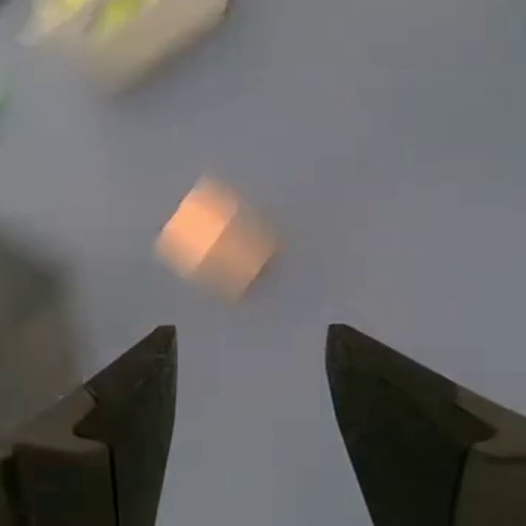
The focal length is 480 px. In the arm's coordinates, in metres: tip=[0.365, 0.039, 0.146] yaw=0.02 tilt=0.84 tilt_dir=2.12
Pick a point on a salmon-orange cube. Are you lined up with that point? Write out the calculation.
Salmon-orange cube: at (215, 237)
Where the gripper would land if lowered vertically: (375, 388)
Error right in the picture ≈ -0.054 m
Error up in the picture ≈ 0.067 m
Picture right, in the arm's axes = (cos(yaw), sin(yaw)) = (cos(0.02), sin(0.02)) = (1.000, 0.020)
Picture up, in the arm's axes = (-sin(yaw), cos(yaw)) = (-0.020, 1.000)
Move = error right × picture right + error up × picture up = -0.054 × (1.000, 0.020) + 0.067 × (-0.020, 1.000) = (-0.055, 0.066) m
New position = tip + move = (0.365, 0.039) + (-0.055, 0.066) = (0.310, 0.105) m
Length of the move = √((-0.055)² + 0.066²) = 0.086 m
Lined up (within 0.02 m)? 0.086 ≥ 0.02, so no
